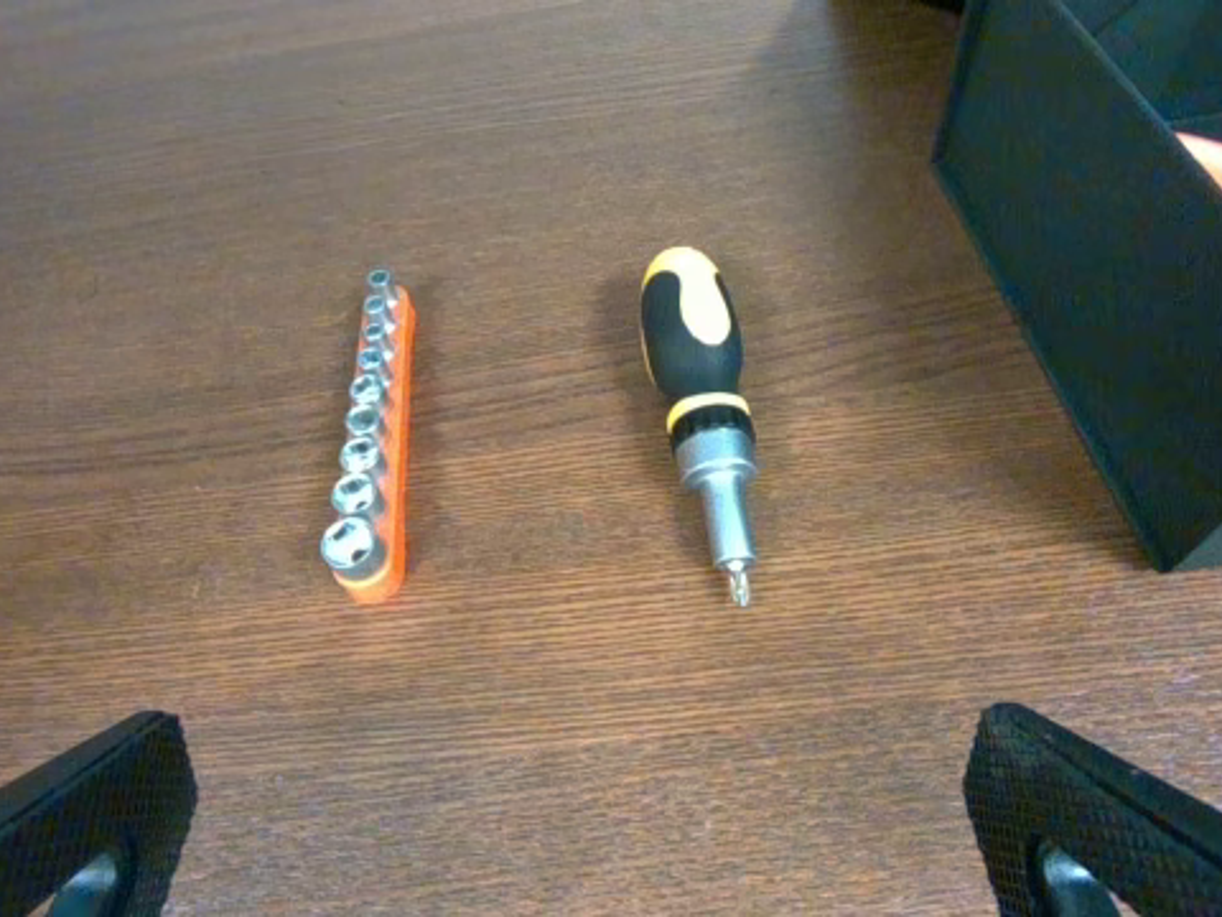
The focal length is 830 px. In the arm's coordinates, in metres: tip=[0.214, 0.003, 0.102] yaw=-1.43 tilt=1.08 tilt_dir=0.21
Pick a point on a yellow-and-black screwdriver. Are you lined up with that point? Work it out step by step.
Yellow-and-black screwdriver: pixel (688, 317)
Going straight down, the gripper lands at: (642, 898)
Offset right in the image ~ 0.021 m
Offset up in the image ~ 0.151 m
Image right, in the arm's axes = (cos(yaw), sin(yaw)) = (cos(-1.43), sin(-1.43)) = (0.140, -0.990)
Image up, in the arm's axes = (-sin(yaw), cos(yaw)) = (0.990, 0.140)
Move = offset right * image right + offset up * image up = 0.021 * (0.140, -0.990) + 0.151 * (0.990, 0.140) = (0.152, 0.000) m
Target = tip + move = (0.214, 0.003) + (0.152, 0.000) = (0.366, 0.003) m
Length of the move = sqrt(0.152**2 + 0.000**2) = 0.152 m
Lined up (within 0.02 m)? 0.152 >= 0.02, so no
